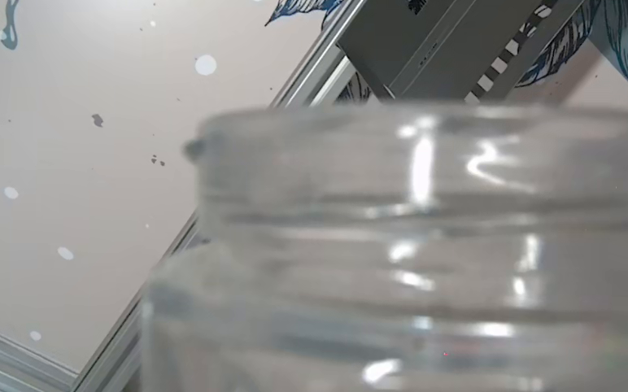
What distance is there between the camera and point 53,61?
0.512 m

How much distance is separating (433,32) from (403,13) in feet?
0.094

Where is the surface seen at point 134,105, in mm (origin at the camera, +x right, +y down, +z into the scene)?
(-142, -70, 518)

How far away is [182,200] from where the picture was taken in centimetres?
54.0

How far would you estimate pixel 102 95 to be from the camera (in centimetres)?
51.7

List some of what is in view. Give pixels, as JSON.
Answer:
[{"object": "lidless jar", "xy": [483, 341]}]

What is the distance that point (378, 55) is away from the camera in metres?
0.436

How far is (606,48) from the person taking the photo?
0.469 m

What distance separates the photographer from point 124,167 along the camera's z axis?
21.03 inches

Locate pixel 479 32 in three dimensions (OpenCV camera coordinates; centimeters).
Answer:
(9.7, -9.0, 31.2)

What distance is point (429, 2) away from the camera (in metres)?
0.423

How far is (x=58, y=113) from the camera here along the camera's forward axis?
524 millimetres

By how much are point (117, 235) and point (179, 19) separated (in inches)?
7.45
